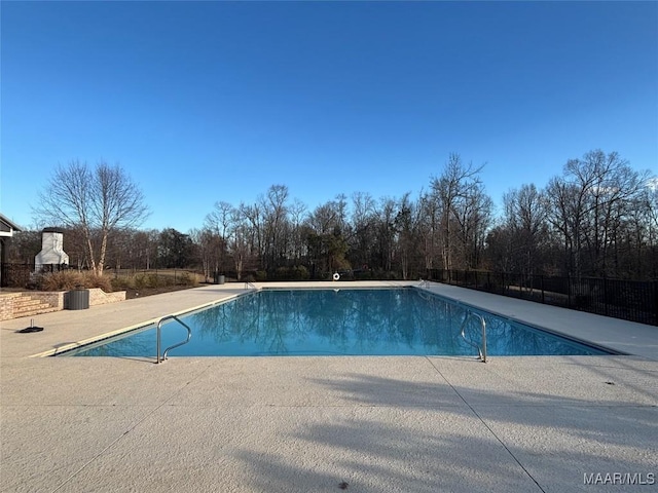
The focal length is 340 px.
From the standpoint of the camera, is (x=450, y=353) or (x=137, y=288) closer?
(x=450, y=353)

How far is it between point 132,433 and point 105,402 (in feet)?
3.48

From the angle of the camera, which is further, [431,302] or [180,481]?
[431,302]

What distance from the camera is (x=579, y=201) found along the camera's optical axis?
23.6m

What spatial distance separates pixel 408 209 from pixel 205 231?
20.5 m

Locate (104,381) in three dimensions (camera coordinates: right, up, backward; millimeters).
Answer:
(-2903, -1747, -4406)

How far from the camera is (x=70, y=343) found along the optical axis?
6.50 m

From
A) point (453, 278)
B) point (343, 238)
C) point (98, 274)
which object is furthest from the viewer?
point (343, 238)

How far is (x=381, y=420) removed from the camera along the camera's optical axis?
3.16 metres

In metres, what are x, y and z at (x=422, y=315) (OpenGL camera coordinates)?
(3.31, -2.47, -12.12)

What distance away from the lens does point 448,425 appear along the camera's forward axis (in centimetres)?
304

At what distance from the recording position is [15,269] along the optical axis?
534 inches

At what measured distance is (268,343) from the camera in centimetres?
826

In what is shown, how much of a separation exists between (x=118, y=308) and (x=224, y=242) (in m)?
21.7

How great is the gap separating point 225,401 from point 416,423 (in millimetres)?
2006

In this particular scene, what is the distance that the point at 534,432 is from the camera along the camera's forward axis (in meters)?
2.88

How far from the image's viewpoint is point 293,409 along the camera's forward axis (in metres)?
3.46

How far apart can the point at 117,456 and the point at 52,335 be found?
635 centimetres

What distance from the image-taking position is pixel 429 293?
60.5 ft

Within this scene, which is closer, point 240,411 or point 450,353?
point 240,411

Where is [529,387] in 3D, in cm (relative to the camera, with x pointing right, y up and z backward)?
(237, -167, -403)

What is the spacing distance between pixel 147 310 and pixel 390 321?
7.93 meters

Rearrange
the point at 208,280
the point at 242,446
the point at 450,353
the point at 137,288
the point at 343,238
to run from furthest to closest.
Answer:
the point at 343,238 → the point at 208,280 → the point at 137,288 → the point at 450,353 → the point at 242,446
